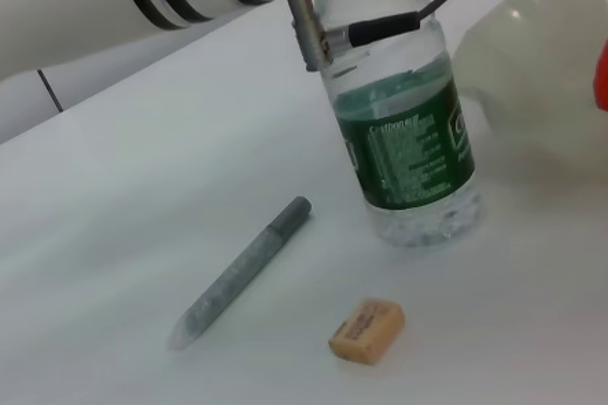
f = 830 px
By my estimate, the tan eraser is 39 cm from the camera.
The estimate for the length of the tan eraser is 4 cm.
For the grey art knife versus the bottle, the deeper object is the grey art knife.
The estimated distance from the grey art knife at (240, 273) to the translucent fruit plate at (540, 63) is 22 cm.
